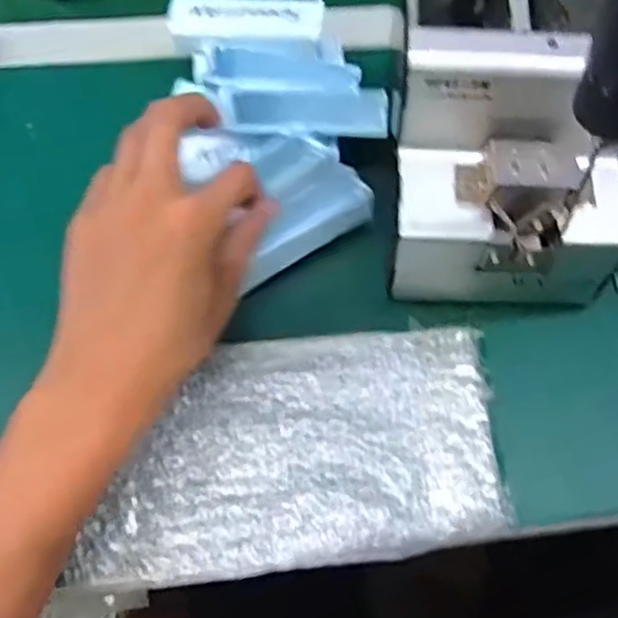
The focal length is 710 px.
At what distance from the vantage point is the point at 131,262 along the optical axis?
333mm

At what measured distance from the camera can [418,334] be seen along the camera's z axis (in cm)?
41.8

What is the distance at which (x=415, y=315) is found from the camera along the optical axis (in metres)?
0.424

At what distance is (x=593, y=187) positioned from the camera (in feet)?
1.209

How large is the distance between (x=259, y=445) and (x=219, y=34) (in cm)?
26.6

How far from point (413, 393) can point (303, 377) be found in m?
0.063

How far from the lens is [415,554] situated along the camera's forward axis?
14.54 inches

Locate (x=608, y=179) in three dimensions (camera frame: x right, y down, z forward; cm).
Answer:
(16.3, -7.1, 36.6)

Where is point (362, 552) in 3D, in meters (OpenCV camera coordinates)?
(0.029, 0.120, 0.365)

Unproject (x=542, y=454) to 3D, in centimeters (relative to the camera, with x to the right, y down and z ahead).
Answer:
(14.4, 8.7, 42.9)

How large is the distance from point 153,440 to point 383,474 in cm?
12.3

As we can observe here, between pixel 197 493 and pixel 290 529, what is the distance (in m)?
0.052

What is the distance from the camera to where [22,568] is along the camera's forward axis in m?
0.321

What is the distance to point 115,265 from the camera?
1.100 feet

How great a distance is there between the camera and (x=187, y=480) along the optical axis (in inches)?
15.26

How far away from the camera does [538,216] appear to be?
0.352 m
